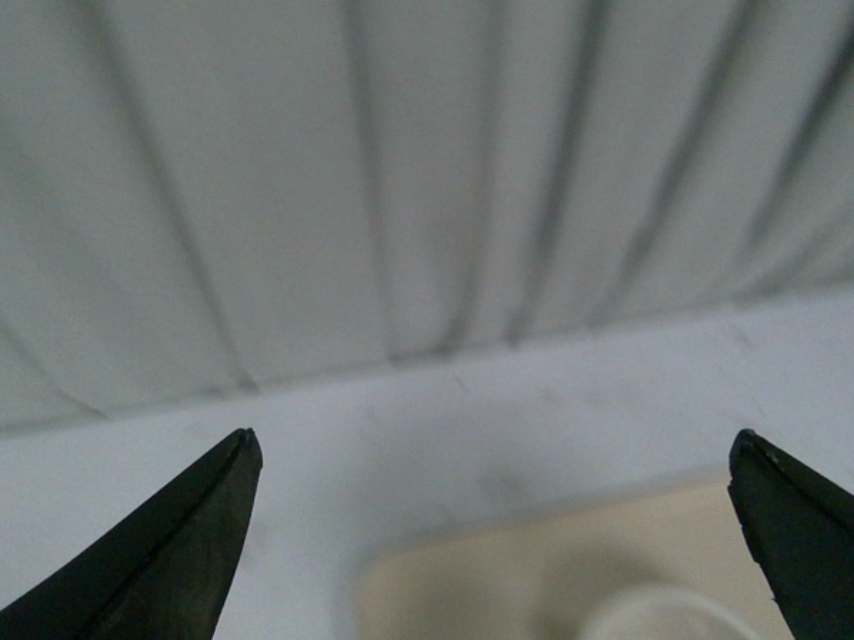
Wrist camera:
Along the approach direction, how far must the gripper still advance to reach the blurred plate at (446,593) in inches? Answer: 5.2
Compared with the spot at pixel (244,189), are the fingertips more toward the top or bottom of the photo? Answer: bottom
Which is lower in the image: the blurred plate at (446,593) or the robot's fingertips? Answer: the blurred plate at (446,593)
